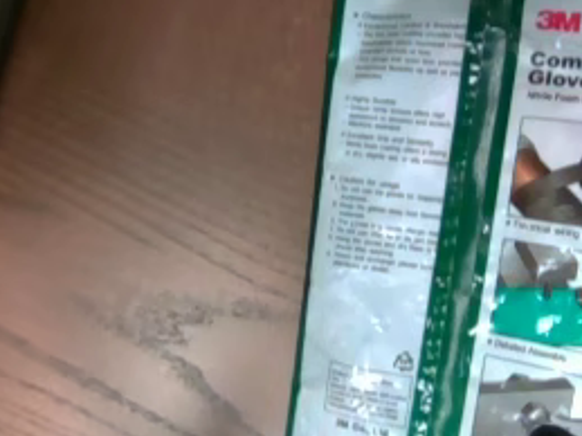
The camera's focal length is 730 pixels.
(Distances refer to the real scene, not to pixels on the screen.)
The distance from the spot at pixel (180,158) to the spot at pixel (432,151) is 10.8 centimetres.
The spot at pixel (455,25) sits 29.8 centimetres from the camera.
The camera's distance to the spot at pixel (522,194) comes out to 29.5 centimetres.
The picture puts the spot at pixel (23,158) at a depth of 32.9 centimetres.
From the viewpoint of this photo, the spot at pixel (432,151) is 30.3 centimetres away.
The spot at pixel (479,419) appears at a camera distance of 30.6 centimetres.
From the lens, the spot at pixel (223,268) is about 33.1 centimetres away.
